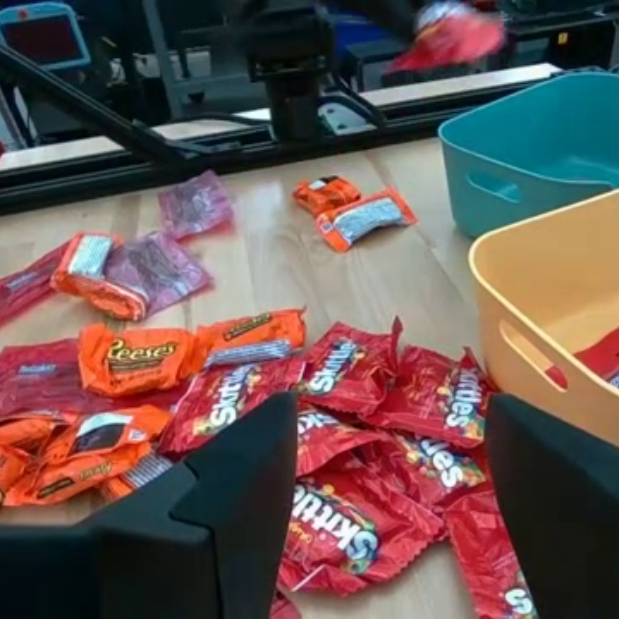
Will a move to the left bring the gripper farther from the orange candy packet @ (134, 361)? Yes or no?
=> no
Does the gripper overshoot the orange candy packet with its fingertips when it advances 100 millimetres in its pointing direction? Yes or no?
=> no
